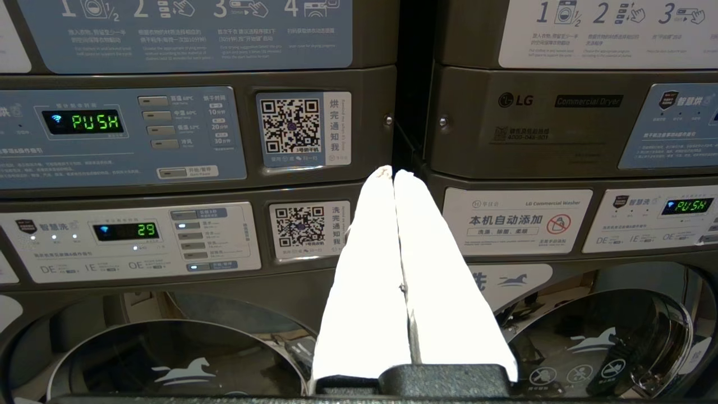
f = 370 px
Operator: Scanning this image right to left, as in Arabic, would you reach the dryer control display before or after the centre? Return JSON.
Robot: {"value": "after"}
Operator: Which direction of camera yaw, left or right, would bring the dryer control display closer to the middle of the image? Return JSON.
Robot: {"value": "left"}
